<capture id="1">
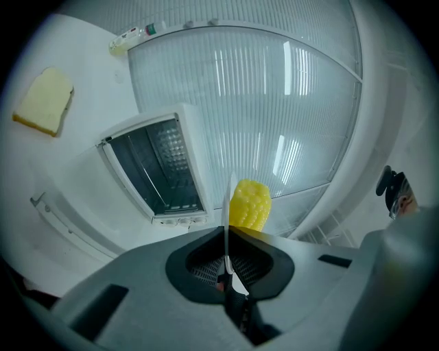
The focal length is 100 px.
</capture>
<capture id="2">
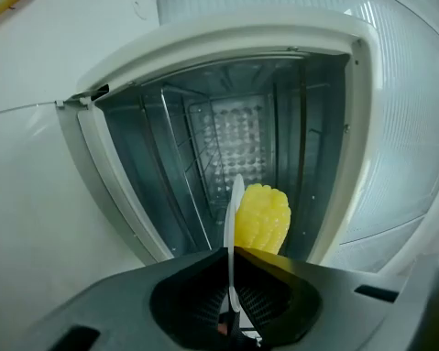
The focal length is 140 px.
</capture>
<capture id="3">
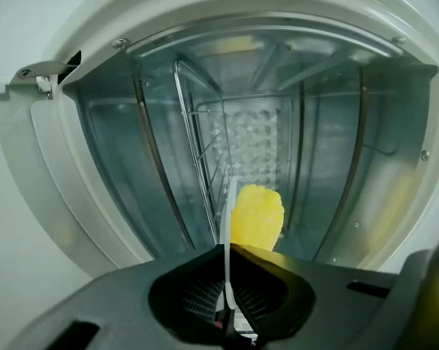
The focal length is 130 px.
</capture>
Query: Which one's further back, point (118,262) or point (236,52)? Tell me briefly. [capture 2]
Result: The more distant is point (118,262).
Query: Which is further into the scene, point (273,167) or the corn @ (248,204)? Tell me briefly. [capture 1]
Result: Looks like point (273,167).
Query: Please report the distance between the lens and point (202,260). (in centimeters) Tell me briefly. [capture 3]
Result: Its depth is about 7.5 cm.
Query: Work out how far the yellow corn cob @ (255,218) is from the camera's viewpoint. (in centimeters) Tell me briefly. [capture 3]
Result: About 11.3 cm.
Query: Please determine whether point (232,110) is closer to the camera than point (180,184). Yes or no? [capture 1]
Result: Yes
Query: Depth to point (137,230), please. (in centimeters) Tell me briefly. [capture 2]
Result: Close to 17.1 cm.
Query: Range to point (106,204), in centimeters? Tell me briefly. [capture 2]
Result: That's 14.1 cm.
